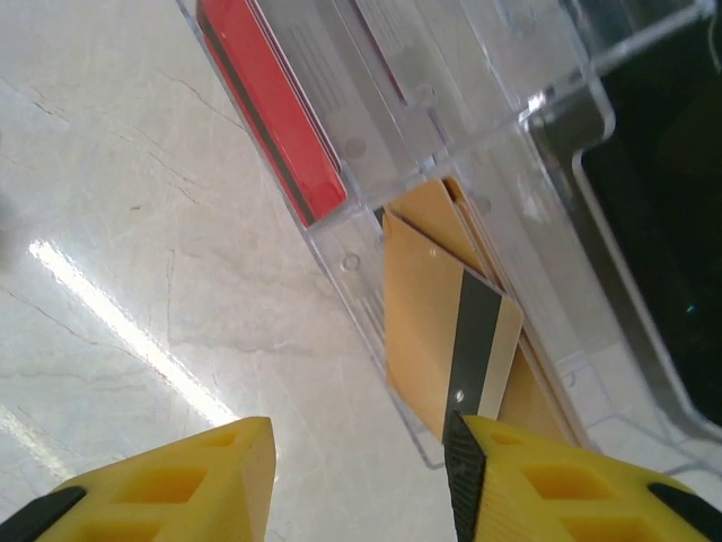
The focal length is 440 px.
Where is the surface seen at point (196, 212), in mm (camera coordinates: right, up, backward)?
(-67, 25, -188)

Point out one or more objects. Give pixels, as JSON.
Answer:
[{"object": "clear tray", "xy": [339, 262]}, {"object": "orange-tan striped card", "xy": [434, 328]}]

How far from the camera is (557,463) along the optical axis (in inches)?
2.76

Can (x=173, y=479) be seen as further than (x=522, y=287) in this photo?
No

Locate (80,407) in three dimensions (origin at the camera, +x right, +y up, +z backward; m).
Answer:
(-0.128, -0.063, -0.205)

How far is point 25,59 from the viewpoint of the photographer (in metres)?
0.184

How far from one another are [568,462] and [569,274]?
0.414ft

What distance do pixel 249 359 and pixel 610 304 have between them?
0.154 m

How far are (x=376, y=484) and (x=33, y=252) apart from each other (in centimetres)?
18.6

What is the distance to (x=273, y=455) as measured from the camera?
0.307 feet

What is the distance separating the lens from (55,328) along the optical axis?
200 millimetres

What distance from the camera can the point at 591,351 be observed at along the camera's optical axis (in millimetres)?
184

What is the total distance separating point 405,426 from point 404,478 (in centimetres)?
2.5

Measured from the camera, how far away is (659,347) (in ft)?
0.595

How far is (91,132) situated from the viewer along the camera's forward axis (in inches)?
7.33

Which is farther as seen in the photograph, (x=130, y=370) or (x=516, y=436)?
(x=130, y=370)

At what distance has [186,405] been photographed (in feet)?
0.659

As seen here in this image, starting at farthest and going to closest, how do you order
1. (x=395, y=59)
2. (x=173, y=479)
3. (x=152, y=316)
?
(x=152, y=316) > (x=395, y=59) > (x=173, y=479)
